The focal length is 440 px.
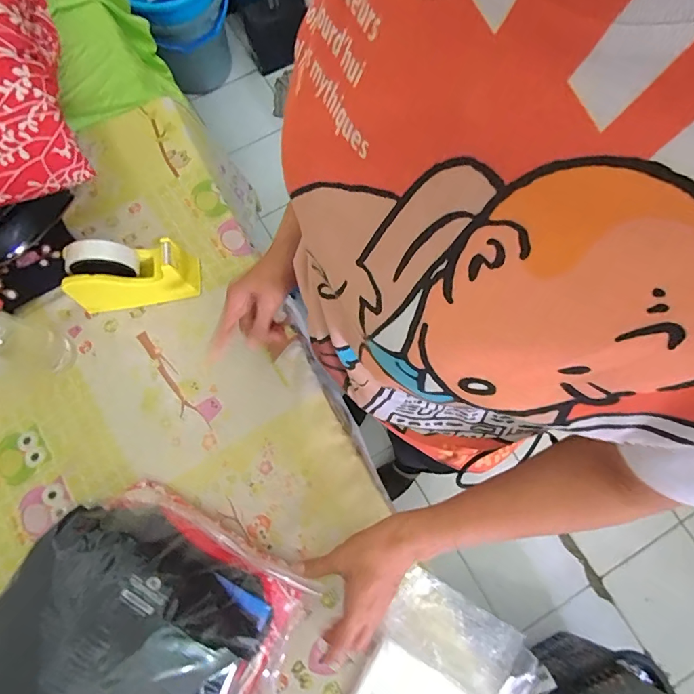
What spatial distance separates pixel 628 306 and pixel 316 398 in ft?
1.480

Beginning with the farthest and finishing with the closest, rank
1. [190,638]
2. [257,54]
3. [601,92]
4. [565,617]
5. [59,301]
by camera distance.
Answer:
[257,54]
[565,617]
[59,301]
[190,638]
[601,92]

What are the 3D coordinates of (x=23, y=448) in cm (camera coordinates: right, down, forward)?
(-42.4, 13.3, 57.2)

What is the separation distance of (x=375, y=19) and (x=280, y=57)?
177.8 cm

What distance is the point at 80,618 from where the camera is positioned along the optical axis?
0.385 m

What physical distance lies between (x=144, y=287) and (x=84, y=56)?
1.615 feet

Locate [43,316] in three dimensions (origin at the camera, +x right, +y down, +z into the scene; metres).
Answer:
(-0.428, -0.043, 0.617)

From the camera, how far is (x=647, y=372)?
172 mm

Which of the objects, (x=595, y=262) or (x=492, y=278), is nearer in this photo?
(x=595, y=262)

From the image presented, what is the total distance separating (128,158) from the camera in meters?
0.692

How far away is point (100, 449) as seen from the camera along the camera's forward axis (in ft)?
1.909

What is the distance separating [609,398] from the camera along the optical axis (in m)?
0.198

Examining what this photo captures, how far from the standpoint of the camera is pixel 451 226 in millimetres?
204

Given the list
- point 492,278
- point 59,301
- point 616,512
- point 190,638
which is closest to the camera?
point 492,278

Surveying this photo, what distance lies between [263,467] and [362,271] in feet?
1.236

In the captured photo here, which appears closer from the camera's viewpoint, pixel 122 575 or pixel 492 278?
pixel 492 278

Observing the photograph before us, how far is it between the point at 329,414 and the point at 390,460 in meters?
0.781

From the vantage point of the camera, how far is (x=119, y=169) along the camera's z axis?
68.6cm

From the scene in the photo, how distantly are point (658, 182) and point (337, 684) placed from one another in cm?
57.5

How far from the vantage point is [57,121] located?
1.639 feet

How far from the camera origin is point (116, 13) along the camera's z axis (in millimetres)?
835

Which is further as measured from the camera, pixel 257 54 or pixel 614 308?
pixel 257 54

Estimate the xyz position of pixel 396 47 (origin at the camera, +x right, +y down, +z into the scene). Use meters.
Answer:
(0.022, -0.133, 0.195)
